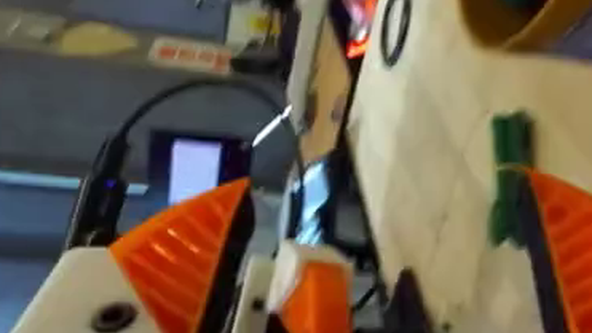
Input: Quick one: depth of point (308, 144)?
Output: 2.00 m.
Input: Quick one: depth of point (21, 290)?
Output: 2.92 m.
Input: Quick one: depth of point (153, 242)?
Output: 0.17 m.
